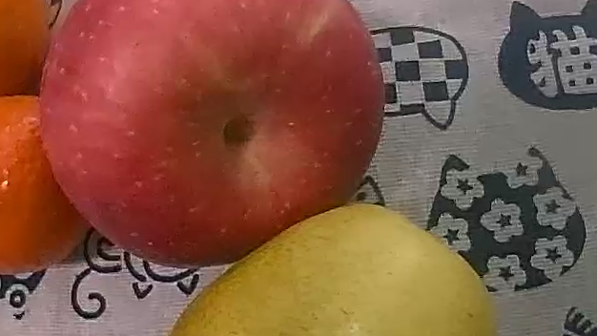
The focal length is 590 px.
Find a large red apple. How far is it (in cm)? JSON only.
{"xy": [213, 99], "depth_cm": 10.0}
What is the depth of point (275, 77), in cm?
10.3
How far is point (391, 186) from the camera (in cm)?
15.6
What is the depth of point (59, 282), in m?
0.160
